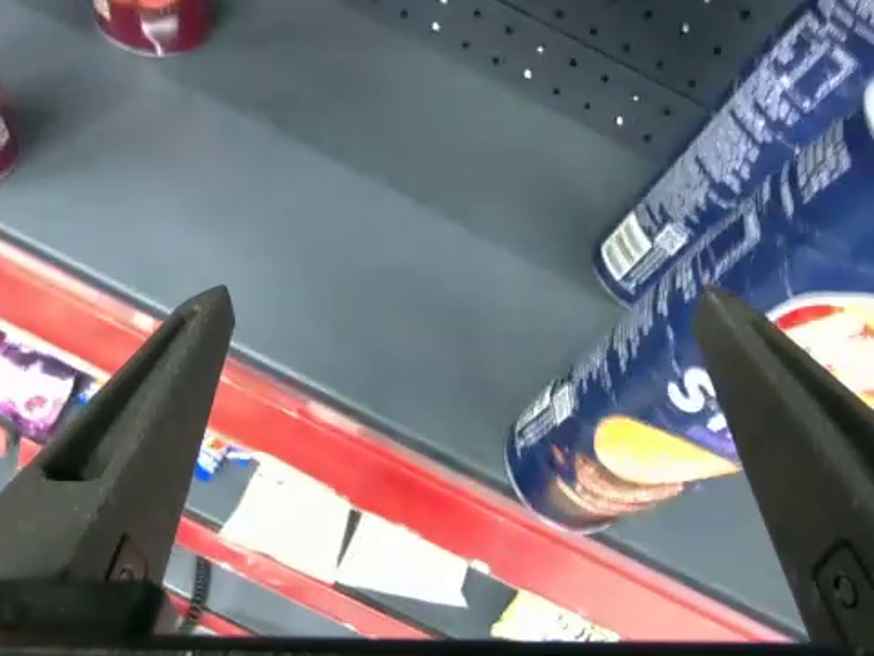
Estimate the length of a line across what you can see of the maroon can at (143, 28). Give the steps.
Real size ≈ 6.0 cm
Endpoints: (101, 28), (206, 28)
Size in pixels = 206 - 101 = 105 px
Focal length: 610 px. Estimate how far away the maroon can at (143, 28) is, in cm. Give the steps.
Distance = focal length · real size / size in pixels = 610 · 6.0 / 105 = 34.9 cm
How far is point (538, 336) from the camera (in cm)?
33.3
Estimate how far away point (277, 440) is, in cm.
28.7
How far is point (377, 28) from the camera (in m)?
0.441
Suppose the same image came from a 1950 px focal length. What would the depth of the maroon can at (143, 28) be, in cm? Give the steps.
Distance = focal length · real size / size in pixels = 1950 · 6.0 / 105 = 111.4 cm
